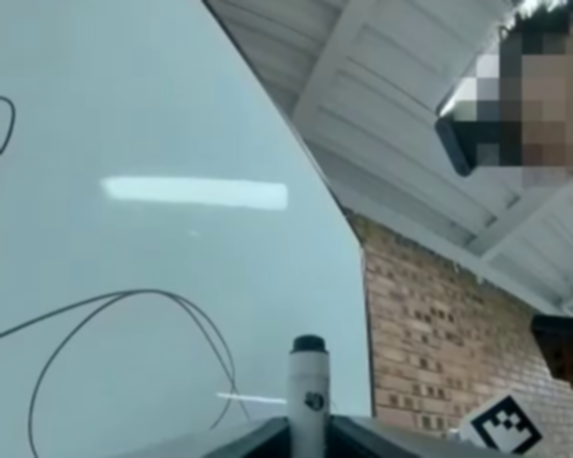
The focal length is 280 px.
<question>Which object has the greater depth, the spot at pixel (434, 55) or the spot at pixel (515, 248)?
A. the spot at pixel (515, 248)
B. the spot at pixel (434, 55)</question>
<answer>A. the spot at pixel (515, 248)</answer>
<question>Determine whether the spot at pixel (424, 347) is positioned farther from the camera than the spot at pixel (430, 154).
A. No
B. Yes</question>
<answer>A. No</answer>
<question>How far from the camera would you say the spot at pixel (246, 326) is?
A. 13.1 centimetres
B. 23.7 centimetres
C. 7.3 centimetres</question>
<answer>B. 23.7 centimetres</answer>
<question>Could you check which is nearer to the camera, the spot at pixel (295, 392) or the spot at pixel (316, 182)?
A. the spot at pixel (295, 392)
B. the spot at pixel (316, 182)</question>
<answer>A. the spot at pixel (295, 392)</answer>
